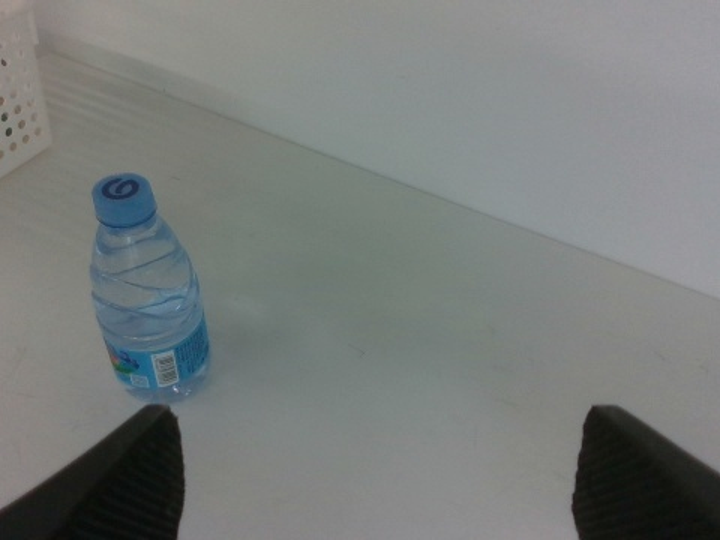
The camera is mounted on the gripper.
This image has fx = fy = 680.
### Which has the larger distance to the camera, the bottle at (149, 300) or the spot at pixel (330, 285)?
The spot at pixel (330, 285) is deeper.

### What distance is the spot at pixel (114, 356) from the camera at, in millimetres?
Somewhere near 427 millimetres.

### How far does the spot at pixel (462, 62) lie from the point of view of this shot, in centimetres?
Close to 56.3 centimetres.

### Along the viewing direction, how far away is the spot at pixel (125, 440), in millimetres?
97 millimetres or so.

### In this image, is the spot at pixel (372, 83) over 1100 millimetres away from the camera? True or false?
false

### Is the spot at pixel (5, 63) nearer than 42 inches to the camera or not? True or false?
true

